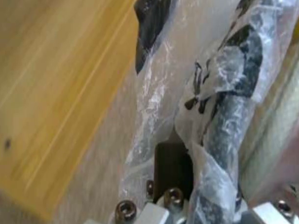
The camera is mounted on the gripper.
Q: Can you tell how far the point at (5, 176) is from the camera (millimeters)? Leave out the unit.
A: 326
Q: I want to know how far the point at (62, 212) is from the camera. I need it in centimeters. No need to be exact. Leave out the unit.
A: 43
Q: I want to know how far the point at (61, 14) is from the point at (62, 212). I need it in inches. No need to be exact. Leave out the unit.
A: 12
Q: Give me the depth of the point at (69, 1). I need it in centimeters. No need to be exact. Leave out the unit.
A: 54
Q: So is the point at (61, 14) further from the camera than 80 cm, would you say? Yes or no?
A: No.
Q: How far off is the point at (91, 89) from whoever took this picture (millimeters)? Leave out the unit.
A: 458
